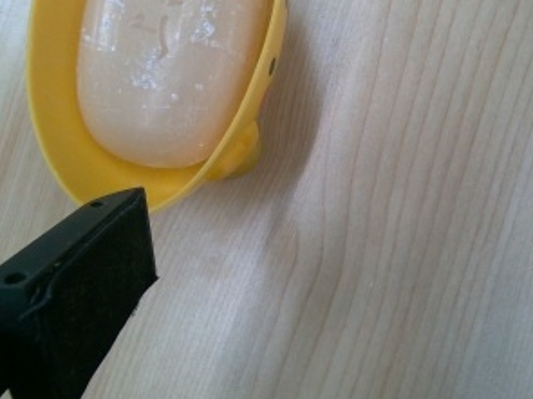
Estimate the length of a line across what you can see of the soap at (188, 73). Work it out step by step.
Actual size ~ 5.6 cm
Edges: (76, 73), (252, 73)
Size in the image = 252 - 76 = 176 px
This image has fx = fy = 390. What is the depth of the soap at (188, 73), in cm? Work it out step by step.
Depth = focal length * actual size / size in the image = 390 * 5.6 / 176 = 12.4 cm
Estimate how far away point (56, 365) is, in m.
0.06
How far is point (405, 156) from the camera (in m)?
0.16
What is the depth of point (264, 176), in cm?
16.1
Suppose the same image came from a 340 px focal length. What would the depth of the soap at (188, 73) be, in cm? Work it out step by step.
Depth = focal length * actual size / size in the image = 340 * 5.6 / 176 = 10.8 cm
